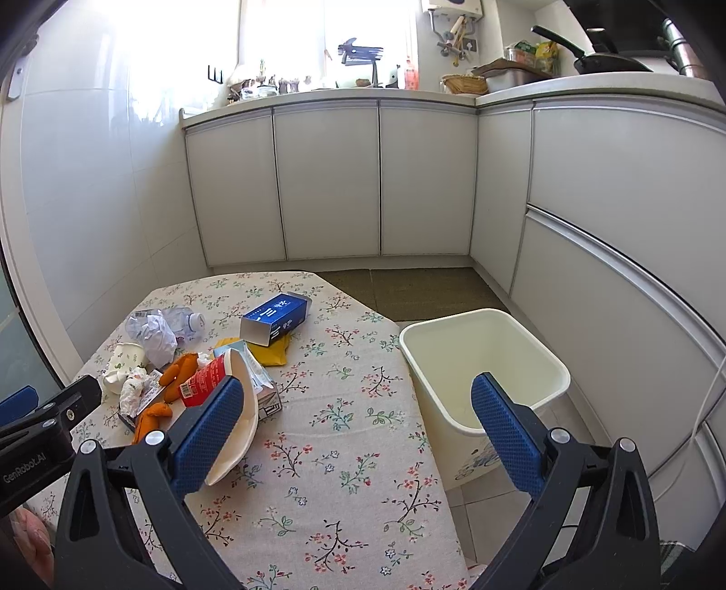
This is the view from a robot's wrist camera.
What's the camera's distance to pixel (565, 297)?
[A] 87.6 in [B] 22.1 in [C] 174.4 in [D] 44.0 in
[B] 22.1 in
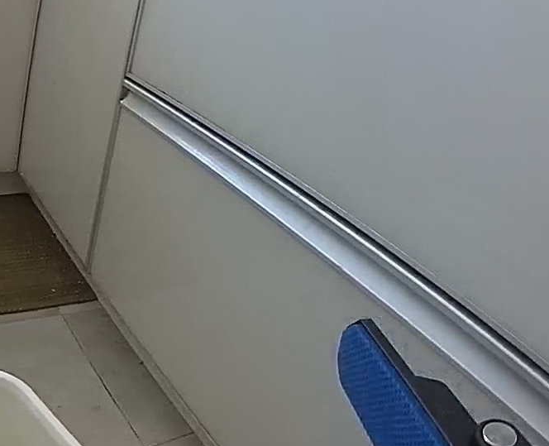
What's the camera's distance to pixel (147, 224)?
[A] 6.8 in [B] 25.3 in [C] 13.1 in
[B] 25.3 in
